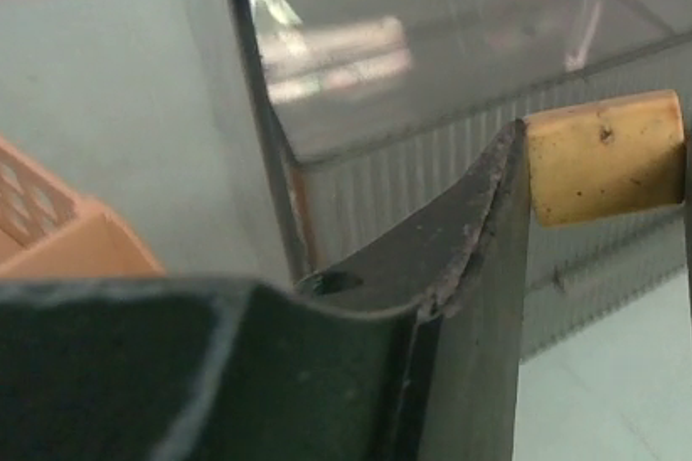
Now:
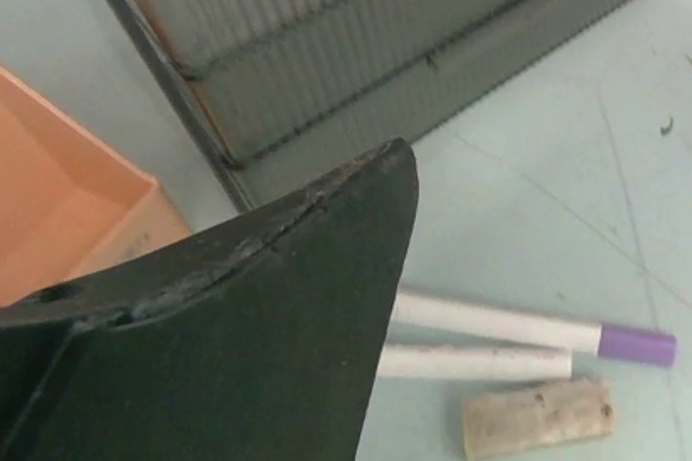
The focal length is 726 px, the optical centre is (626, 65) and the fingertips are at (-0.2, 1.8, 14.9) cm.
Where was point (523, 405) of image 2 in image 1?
out of view
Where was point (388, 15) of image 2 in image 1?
[530, 237]
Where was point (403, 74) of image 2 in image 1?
[528, 296]
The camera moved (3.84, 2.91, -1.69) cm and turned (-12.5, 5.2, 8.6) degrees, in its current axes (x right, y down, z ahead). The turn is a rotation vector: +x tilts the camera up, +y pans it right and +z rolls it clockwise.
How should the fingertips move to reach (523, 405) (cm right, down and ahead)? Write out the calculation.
In image 1: out of view, so can't triangulate
Depth by eye ~ 26.3 cm
Right of the camera = (x - centre x) * depth / focal length = (523 - 626) * 26.3 / 726 = -3.7 cm
Down from the camera = (y - centre y) * depth / focal length = (405 - 65) * 26.3 / 726 = 12.3 cm
From the fingertips = (right, down, depth) - fingertips = (-3.7, 12.3, 26.3) - (-0.2, 1.8, 14.9) = (-3.5, 10.5, 11.4) cm
Would closing now pinch that exact spot? no
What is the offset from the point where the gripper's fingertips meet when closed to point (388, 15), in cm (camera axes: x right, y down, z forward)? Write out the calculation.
In image 1: (530, 237)
Lens distortion: small
Corrected for the turn = (530, 237) rotated by (12.5, -5.2, -8.6) degrees = (481, 94)
Parallax in x = 481 - 388 = 93 px
Pixels from centre = 481 - 626 = -145 px
Depth = (focal length * move right - pixels from centre * move ahead) / parallax = (726 * 3.84 - (-145) * (-1.69)) / 93 = (2787.84 - 245.05) / 93 = 2542.79 / 93 = 27.3 cm
Right of the camera = (x - centre x) * depth / focal length = (388 - 626) * 27.3 / 726 = -8.9 cm
Down from the camera = (y - centre y) * depth / focal length = (15 - 65) * 27.3 / 726 = -1.9 cm
From the fingertips = (right, down, depth) - fingertips = (-8.9, -1.9, 27.3) - (-0.2, 1.8, 14.9) = (-8.7, -3.7, 12.4) cm
Would closing now pinch that exact spot? no
